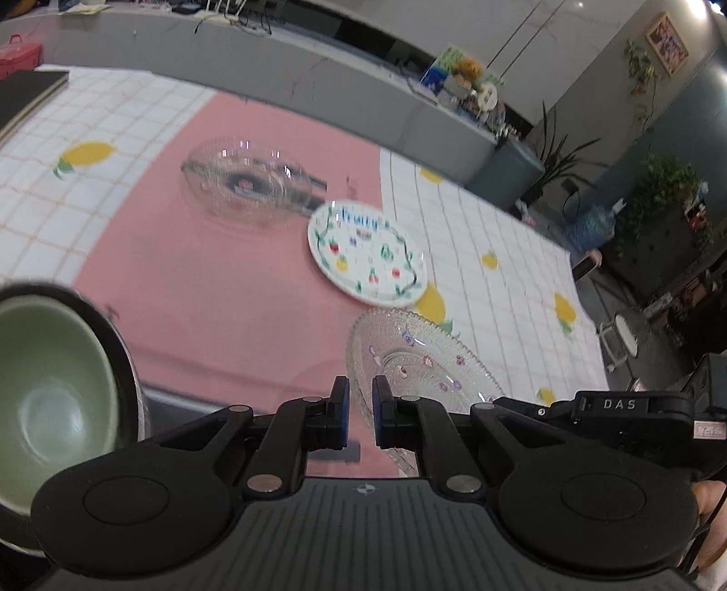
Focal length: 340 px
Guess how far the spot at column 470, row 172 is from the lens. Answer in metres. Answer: 1.639 metres
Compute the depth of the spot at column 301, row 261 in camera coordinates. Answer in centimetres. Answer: 32.4 centimetres
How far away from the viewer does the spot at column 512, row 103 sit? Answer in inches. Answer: 60.0 inches
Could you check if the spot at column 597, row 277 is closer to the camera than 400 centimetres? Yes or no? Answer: yes
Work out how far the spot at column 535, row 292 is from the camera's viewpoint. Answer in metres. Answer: 0.534 metres
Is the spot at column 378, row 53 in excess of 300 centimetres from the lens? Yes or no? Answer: no
